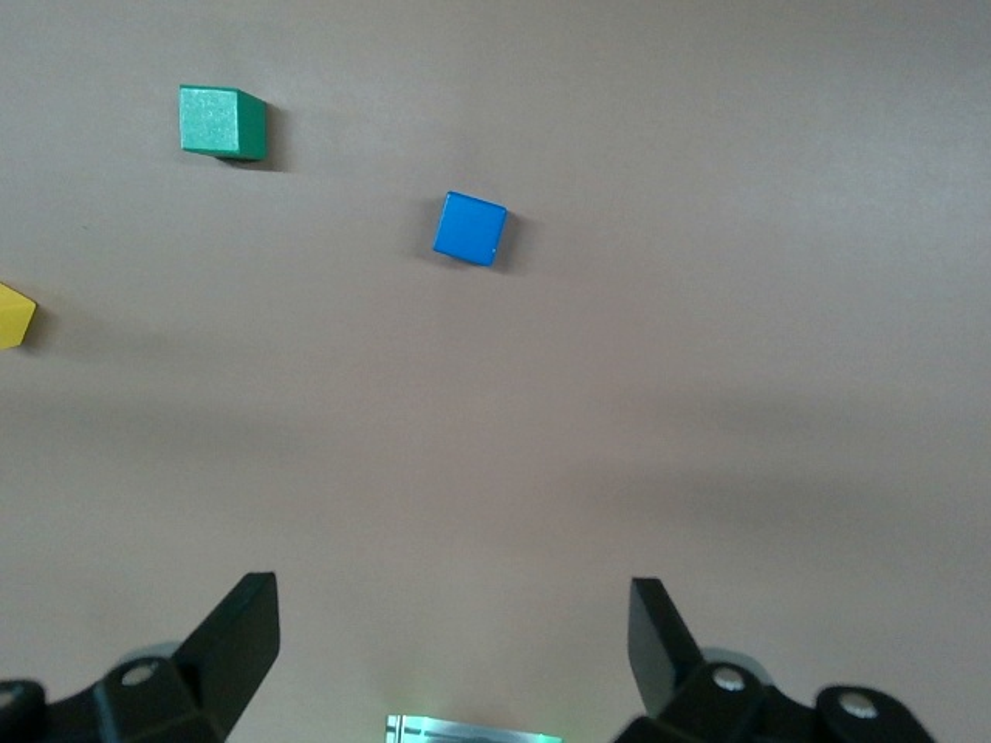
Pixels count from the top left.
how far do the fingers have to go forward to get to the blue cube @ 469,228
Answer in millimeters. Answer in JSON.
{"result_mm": 341}
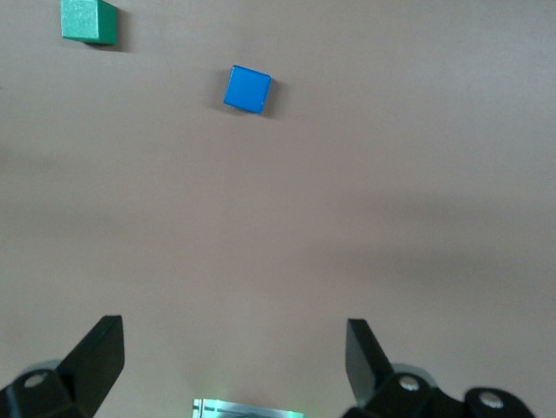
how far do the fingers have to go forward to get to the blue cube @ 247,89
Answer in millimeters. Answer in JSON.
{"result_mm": 337}
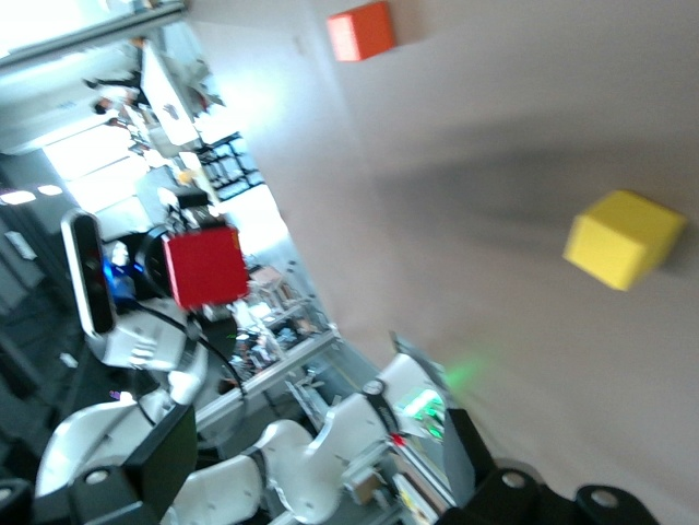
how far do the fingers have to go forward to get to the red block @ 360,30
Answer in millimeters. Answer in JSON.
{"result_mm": 326}
